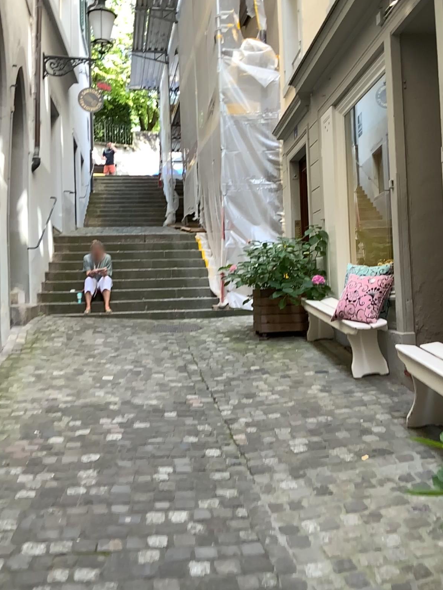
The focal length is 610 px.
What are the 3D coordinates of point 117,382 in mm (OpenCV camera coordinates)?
(-834, 706, 4916)

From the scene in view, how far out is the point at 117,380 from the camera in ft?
16.4

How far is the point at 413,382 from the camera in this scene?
3794 millimetres

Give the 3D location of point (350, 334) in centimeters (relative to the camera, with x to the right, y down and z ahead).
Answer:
(102, 31, 481)

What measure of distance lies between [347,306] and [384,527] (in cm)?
244

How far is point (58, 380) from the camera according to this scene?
501 centimetres

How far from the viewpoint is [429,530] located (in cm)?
247

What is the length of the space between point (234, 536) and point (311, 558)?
341mm

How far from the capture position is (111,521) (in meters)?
2.61

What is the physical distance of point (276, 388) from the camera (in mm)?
4637

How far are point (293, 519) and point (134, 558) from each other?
2.34ft

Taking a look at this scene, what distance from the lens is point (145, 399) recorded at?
4.46m

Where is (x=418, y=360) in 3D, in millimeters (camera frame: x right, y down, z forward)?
(1105, 365, 3396)

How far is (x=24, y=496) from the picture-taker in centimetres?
286

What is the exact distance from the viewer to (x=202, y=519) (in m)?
2.66
